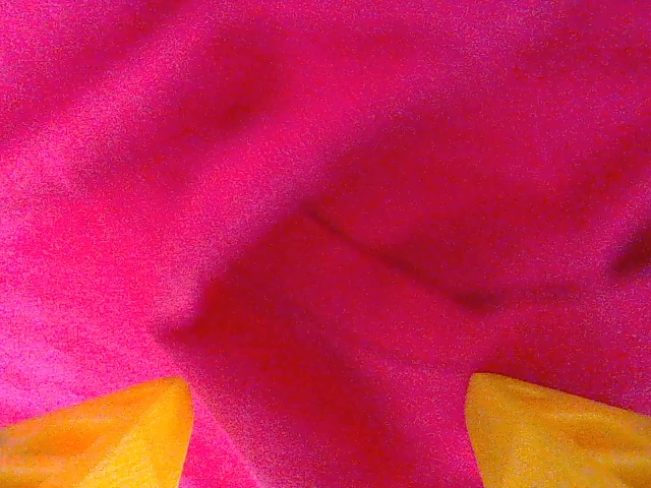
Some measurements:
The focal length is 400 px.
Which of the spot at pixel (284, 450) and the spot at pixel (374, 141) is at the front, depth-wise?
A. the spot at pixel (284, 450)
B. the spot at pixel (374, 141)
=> B
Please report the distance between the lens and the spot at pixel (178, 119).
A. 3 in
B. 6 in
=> A
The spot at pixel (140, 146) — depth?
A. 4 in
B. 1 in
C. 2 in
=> A
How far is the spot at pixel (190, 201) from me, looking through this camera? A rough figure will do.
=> 4 in
